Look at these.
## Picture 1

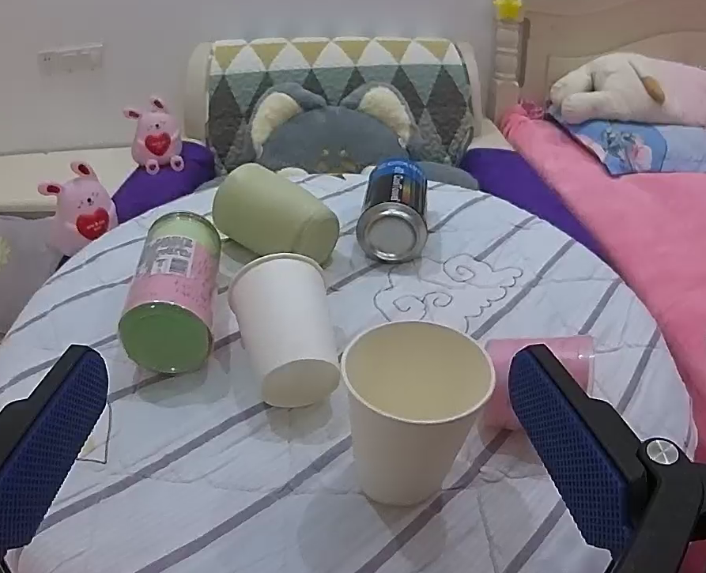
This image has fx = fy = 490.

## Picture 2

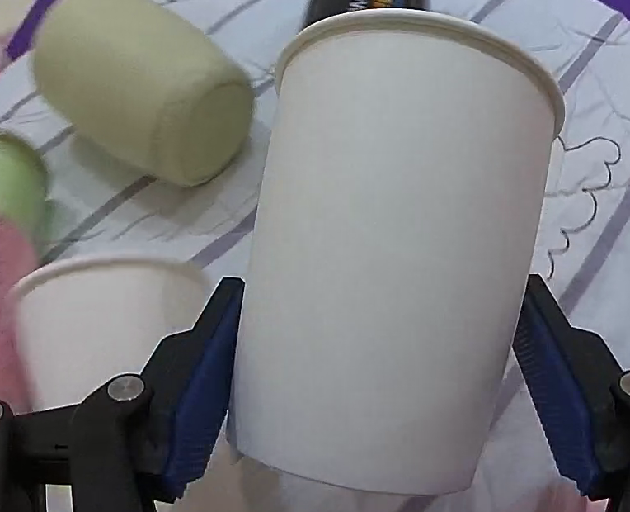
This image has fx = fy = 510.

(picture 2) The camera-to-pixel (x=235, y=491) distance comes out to 14.0 cm.
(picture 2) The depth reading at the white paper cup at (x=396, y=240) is 8.7 cm.
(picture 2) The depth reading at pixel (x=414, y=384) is 8.6 cm.
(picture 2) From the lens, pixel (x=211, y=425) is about 9.3 cm away.
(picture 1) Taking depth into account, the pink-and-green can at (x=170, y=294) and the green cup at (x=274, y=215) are 14.2 cm apart.
